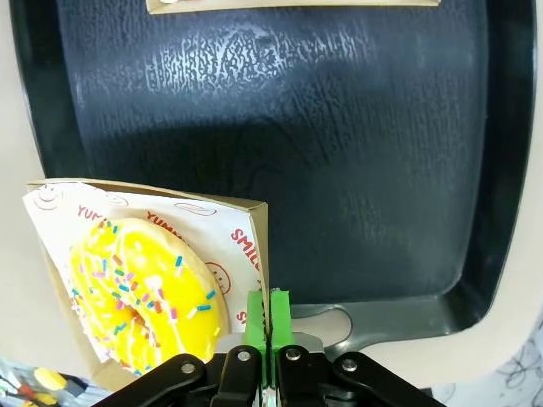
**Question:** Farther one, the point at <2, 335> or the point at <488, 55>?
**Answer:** point at <2, 335>

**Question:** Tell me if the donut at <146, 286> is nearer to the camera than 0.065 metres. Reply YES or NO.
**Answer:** NO

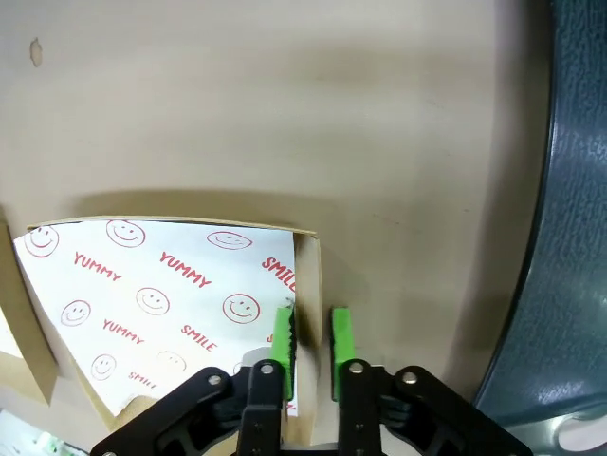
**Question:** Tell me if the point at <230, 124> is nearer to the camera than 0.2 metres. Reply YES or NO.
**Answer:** YES

